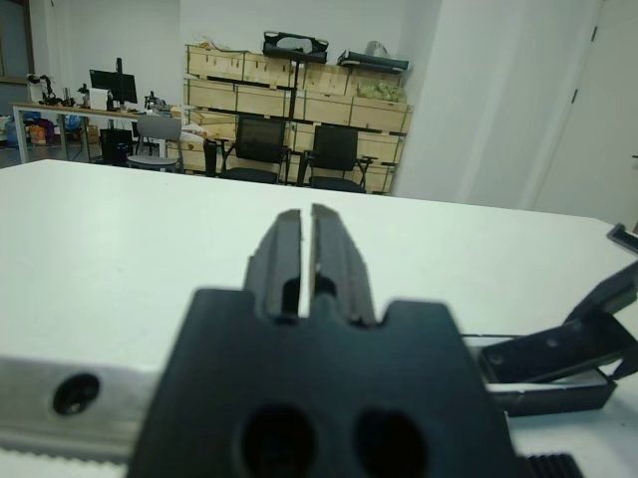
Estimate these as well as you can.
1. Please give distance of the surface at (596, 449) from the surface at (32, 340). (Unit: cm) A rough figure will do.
34 cm
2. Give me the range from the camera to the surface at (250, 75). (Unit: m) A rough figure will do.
2.91 m
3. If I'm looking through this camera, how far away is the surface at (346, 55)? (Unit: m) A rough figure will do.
2.67 m
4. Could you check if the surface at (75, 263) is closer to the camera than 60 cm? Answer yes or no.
yes
